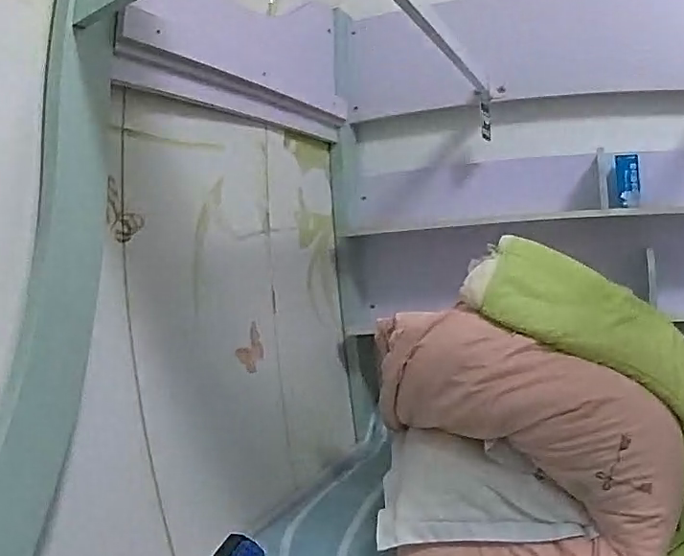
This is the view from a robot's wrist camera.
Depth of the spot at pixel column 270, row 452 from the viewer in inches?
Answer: Estimated at 45.8 in.
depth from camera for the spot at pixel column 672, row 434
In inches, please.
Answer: 31.0 in, roughly.
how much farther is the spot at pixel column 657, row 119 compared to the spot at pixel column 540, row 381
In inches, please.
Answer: Around 15.8 in deeper.
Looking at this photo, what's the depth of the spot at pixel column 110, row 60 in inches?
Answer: Roughly 30.9 in from the viewpoint.
